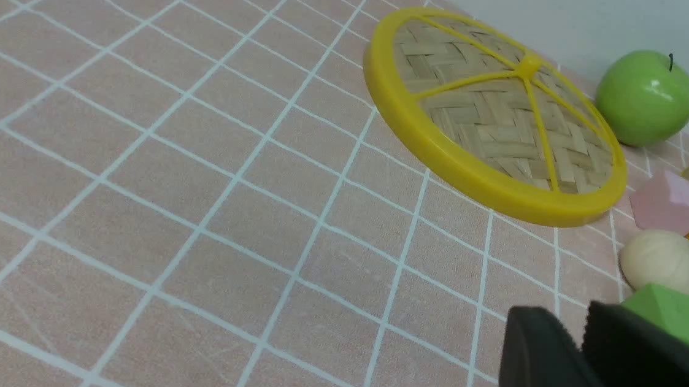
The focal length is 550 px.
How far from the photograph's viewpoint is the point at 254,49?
0.346 m

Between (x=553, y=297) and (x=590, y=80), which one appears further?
(x=590, y=80)

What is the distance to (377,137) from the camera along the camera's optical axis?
0.341 meters

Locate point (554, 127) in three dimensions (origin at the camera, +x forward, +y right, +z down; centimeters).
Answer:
(39.0, 14.8, -4.7)

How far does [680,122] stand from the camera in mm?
466

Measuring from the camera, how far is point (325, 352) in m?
0.227

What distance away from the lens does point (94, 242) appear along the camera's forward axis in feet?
0.711

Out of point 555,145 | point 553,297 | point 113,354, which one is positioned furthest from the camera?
point 555,145

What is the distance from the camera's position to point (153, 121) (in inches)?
10.69

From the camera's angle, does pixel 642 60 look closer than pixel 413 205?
No

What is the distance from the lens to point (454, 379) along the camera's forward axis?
0.245m

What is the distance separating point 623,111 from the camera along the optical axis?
46.6 cm

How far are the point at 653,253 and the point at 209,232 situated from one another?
0.922 ft

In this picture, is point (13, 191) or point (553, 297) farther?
point (553, 297)

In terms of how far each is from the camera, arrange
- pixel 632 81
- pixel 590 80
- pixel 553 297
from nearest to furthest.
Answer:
pixel 553 297 < pixel 632 81 < pixel 590 80

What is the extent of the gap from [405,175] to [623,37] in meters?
0.328

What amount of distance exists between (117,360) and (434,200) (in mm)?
195

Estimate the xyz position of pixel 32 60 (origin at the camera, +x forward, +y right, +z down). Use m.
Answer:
(0.266, -0.146, -0.062)

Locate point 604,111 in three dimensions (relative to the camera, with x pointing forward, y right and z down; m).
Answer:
(0.481, 0.225, -0.071)

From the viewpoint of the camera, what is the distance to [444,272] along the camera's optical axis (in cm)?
28.9

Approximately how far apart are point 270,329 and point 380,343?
0.165 ft

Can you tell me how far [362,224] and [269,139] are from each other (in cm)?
6.8

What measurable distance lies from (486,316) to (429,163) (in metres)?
0.104
